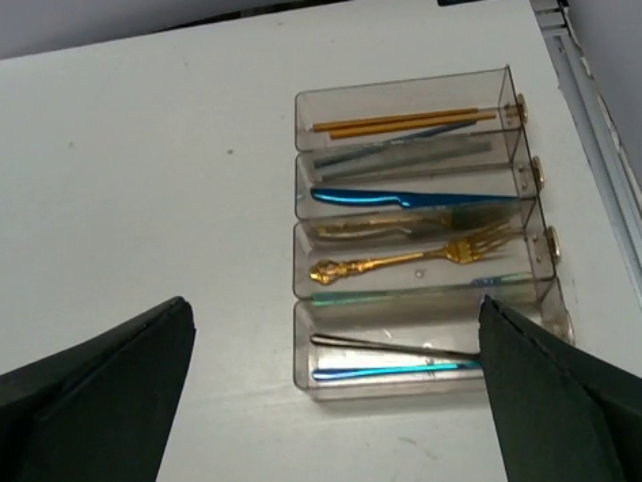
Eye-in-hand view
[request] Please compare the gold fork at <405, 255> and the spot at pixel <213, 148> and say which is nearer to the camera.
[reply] gold fork at <405, 255>
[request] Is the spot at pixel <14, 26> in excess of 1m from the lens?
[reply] No.
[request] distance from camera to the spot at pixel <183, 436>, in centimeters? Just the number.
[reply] 49.4
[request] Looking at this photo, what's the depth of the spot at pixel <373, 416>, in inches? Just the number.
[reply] 18.6
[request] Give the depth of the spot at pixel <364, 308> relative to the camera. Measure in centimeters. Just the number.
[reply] 51.5
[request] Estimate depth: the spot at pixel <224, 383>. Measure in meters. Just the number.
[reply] 0.509
